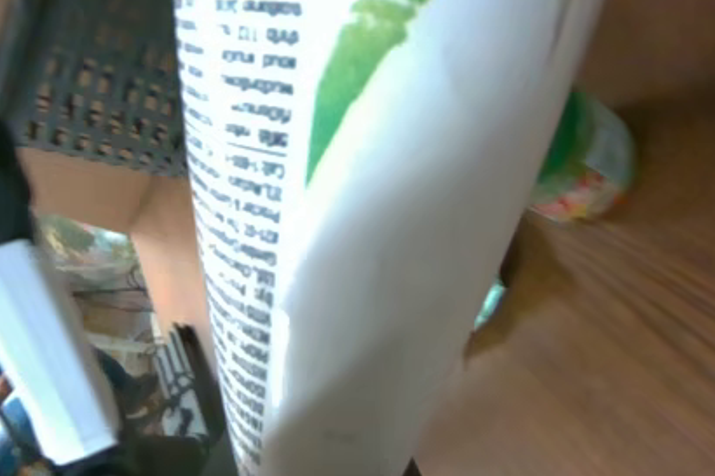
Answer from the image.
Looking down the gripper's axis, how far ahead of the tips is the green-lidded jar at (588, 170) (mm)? approximately 200 mm
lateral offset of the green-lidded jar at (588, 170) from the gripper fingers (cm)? right 14.2 cm
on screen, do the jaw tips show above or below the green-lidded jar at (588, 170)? below
